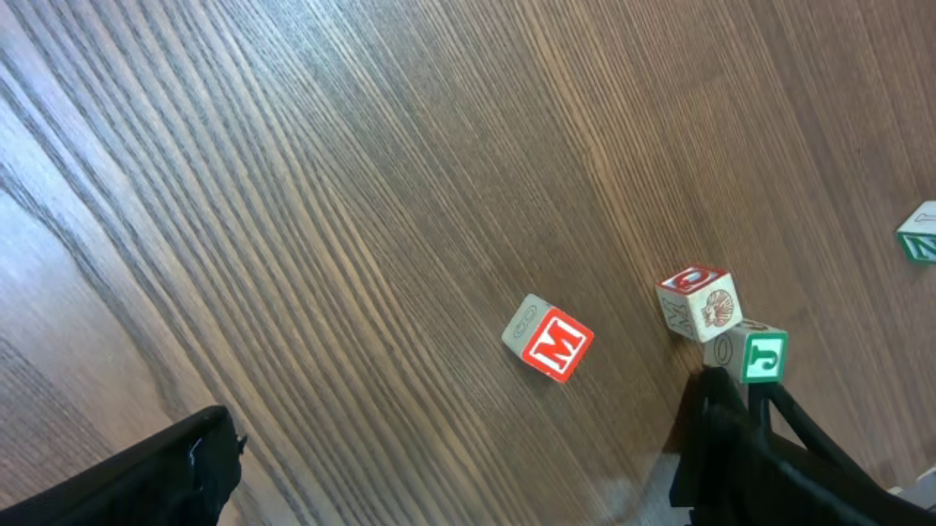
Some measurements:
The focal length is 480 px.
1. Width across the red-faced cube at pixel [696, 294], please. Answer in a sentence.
Measured across, the red-faced cube at pixel [696, 294] comes to 0.039 m.
